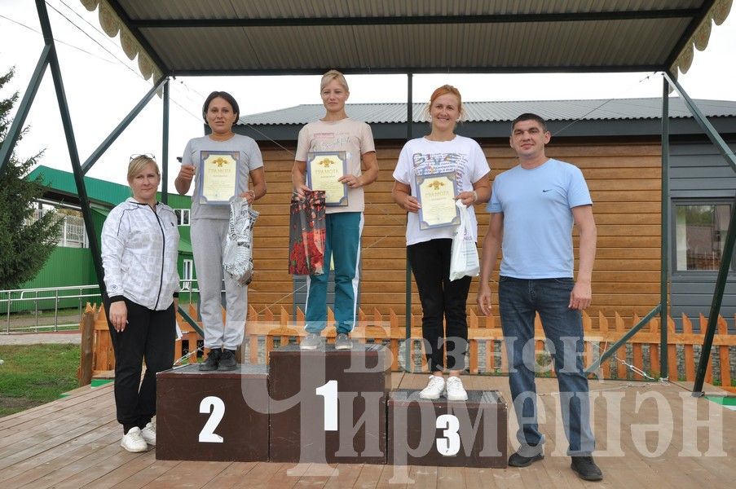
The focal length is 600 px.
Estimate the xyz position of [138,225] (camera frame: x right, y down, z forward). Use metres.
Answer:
(-1.22, -0.10, 3.20)

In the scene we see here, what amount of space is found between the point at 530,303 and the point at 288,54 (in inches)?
127

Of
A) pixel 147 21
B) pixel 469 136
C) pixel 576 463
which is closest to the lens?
pixel 576 463

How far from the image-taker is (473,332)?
6000mm

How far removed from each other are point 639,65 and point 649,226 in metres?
4.22

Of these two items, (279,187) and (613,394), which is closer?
(613,394)

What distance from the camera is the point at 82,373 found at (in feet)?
18.1

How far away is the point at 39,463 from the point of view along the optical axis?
3.00m

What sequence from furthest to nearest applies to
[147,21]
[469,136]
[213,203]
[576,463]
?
[469,136]
[147,21]
[213,203]
[576,463]

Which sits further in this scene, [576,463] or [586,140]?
[586,140]

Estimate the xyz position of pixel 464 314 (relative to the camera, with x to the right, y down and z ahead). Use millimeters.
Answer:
(517, 376, 3209)

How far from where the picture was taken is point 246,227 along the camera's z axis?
10.9 ft

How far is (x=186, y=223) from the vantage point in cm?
2964

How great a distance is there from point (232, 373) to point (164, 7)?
2972 mm

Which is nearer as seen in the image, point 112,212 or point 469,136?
point 112,212

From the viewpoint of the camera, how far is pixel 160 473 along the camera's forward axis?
2.85m

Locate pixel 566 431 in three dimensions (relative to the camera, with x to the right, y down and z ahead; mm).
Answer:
(946, 893, 2873)

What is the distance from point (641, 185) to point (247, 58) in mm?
6174

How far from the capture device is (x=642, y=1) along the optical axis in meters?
4.41

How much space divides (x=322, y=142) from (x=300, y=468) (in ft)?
5.89

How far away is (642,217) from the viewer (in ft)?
28.6

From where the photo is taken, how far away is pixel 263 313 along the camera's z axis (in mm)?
8969

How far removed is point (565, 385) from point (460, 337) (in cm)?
56
